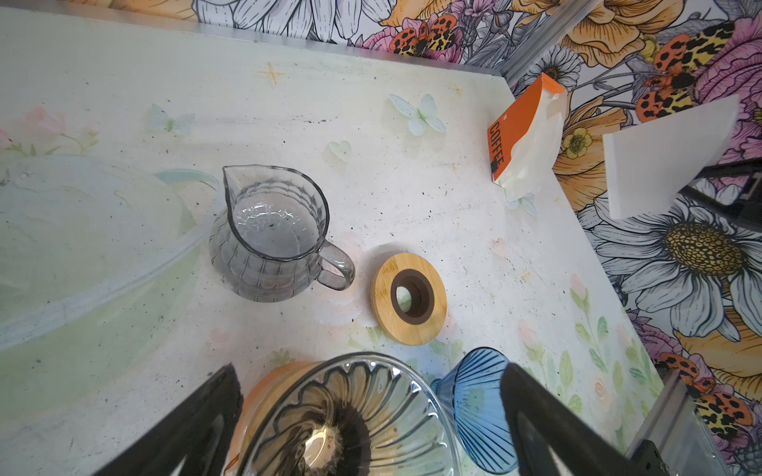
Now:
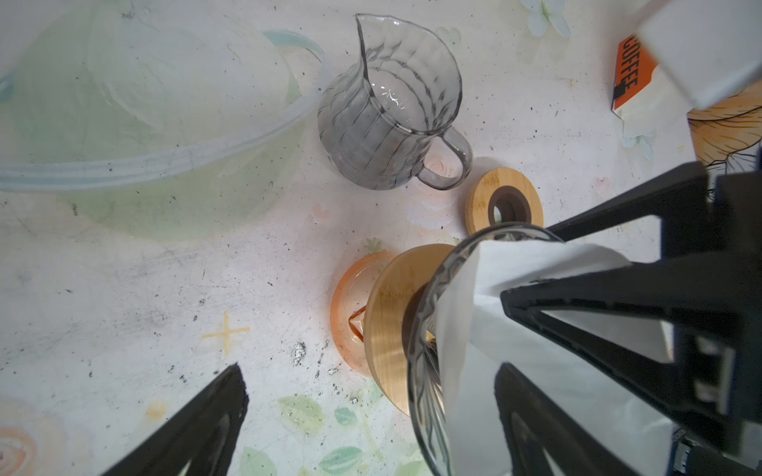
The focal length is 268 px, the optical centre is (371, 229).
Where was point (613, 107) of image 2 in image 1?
[493, 179]
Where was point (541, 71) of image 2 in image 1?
[426, 161]
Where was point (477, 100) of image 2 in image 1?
[373, 195]
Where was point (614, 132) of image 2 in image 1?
[498, 199]
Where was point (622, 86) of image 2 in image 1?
[495, 162]
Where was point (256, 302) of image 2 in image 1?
hidden
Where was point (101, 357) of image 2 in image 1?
out of view
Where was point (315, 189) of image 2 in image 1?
[212, 313]
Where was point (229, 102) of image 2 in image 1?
[114, 246]
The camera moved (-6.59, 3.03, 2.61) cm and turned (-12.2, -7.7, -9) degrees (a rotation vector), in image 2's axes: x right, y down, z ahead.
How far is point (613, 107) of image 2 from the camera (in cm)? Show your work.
In image 1: (493, 179)
Lens distortion: small, but non-square pixels can throw off triangulation
Depth ≈ 41.5 cm
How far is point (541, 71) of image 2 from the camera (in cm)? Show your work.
In image 1: (426, 161)
Lens distortion: small, but non-square pixels can throw off triangulation
Depth ≈ 37.2 cm
